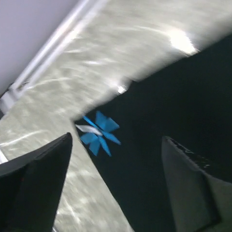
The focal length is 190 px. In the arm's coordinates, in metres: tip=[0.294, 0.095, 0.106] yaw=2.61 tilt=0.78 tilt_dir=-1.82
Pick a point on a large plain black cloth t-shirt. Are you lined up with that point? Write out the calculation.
Large plain black cloth t-shirt: at (202, 97)
Where the gripper would land if it went straight down: (139, 121)
Error right in the picture ≈ 0.071 m
Error up in the picture ≈ 0.031 m
Picture right, in the arm's axes = (cos(yaw), sin(yaw)) = (cos(2.61), sin(2.61)) = (-0.862, 0.507)
Picture up, in the arm's axes = (-sin(yaw), cos(yaw)) = (-0.507, -0.862)
Move = error right × picture right + error up × picture up = 0.071 × (-0.862, 0.507) + 0.031 × (-0.507, -0.862) = (-0.077, 0.009) m
Target = tip + move = (0.294, 0.095) + (-0.077, 0.009) = (0.217, 0.104) m
Distance to move = √((-0.077)² + 0.009²) = 0.078 m
Lined up (within 0.02 m)? 0.078 ≥ 0.02, so no
